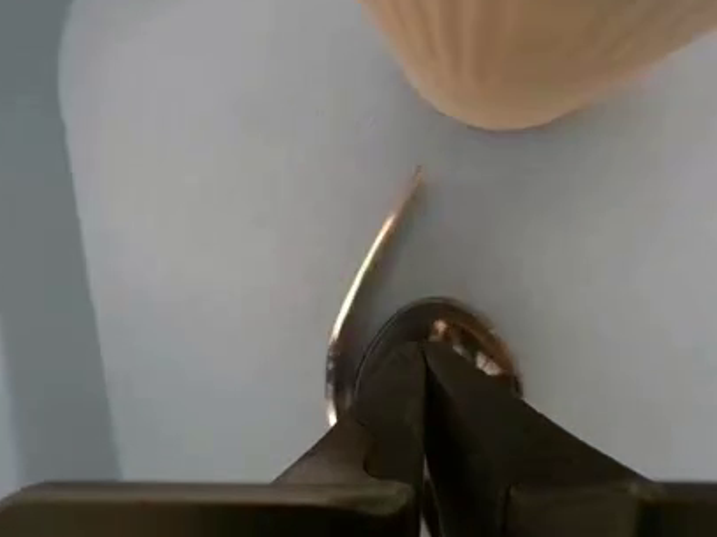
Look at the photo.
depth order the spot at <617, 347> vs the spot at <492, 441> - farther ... The spot at <617, 347>
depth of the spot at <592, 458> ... 6 centimetres
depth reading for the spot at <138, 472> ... 14 centimetres
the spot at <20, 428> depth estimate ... 13 centimetres
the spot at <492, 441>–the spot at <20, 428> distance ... 12 centimetres
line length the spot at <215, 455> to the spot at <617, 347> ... 10 centimetres
